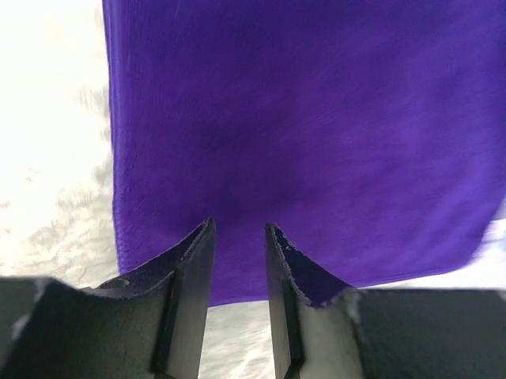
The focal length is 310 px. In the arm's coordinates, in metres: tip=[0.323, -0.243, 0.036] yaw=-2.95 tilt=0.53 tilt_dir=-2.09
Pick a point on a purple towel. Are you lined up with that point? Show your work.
Purple towel: at (343, 122)
Spot straight below the gripper: (226, 205)
Gap right in the picture ≈ 0.067 m
Gap up in the picture ≈ 0.040 m
Picture right, in the arm's axes = (cos(yaw), sin(yaw)) = (cos(-2.95), sin(-2.95)) = (-0.982, -0.190)
Picture up, in the arm's axes = (-sin(yaw), cos(yaw)) = (0.190, -0.982)
Move = gap right × picture right + gap up × picture up = 0.067 × (-0.982, -0.190) + 0.040 × (0.190, -0.982) = (-0.058, -0.052) m
New position = tip + move = (0.323, -0.243) + (-0.058, -0.052) = (0.265, -0.295) m
Length of the move = √((-0.058)² + (-0.052)²) = 0.078 m
Lined up (within 0.02 m)? 0.078 ≥ 0.02, so no
